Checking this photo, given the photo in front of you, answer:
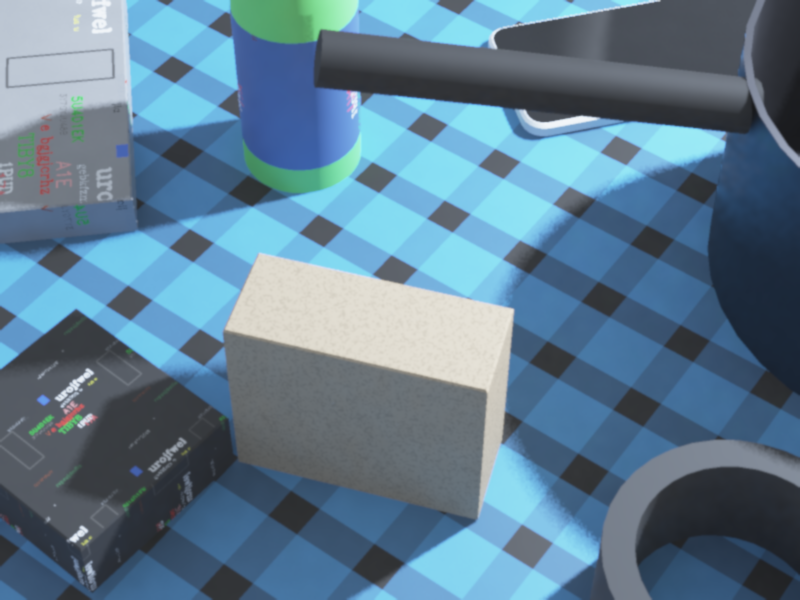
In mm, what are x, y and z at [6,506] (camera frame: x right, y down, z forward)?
(-150, 79, 626)

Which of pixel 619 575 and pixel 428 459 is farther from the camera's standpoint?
pixel 428 459

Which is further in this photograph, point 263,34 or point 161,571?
point 263,34

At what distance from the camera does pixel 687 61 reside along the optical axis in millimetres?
800

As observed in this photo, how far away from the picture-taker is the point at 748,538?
0.635 metres

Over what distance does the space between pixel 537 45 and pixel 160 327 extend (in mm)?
241

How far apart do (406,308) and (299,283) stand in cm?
4.1

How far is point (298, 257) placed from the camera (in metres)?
0.729

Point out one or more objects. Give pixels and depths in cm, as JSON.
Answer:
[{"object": "box", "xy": [368, 383], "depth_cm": 59.3}]

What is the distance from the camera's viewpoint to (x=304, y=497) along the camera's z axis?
64.9 cm

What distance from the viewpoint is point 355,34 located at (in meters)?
0.610

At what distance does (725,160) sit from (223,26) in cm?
27.7

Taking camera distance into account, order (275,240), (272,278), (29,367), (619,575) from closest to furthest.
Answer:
(619,575), (272,278), (29,367), (275,240)

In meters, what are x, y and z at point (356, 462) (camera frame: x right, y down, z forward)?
(-0.017, 0.063, 0.635)

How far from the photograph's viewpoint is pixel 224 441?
643 millimetres

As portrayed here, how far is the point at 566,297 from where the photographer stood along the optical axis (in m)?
0.715

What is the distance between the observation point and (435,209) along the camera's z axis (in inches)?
29.44

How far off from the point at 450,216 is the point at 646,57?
13.8cm
